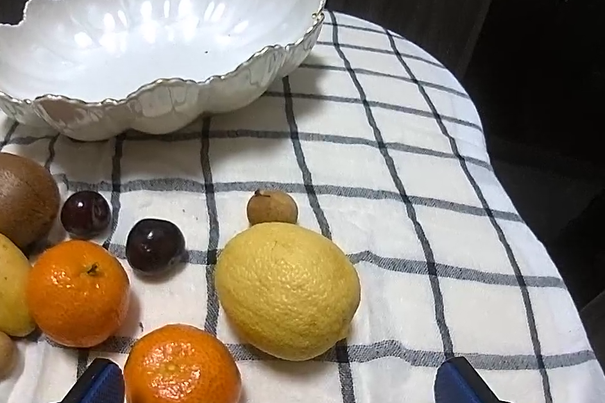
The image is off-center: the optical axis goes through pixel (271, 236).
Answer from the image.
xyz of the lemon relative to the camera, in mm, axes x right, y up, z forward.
(4, -16, 142)

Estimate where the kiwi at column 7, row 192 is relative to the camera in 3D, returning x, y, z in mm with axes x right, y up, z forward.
(-140, 28, 169)

